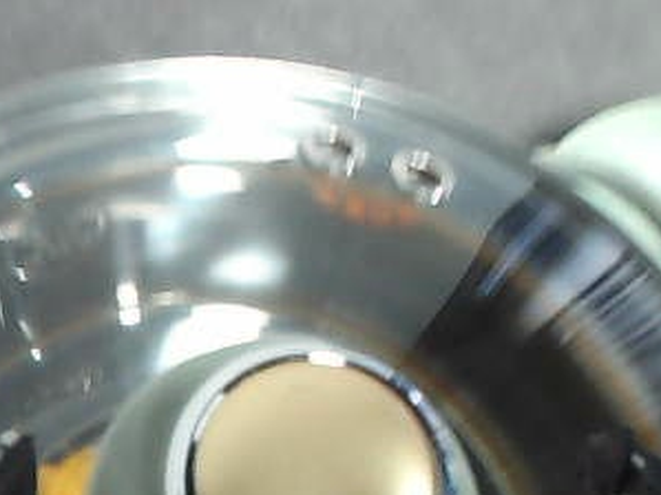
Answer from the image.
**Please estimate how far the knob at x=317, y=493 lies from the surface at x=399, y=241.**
129 mm

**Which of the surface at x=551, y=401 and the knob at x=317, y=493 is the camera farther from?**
The surface at x=551, y=401

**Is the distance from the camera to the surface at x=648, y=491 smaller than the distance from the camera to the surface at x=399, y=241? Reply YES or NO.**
YES

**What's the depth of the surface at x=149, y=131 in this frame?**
251 mm

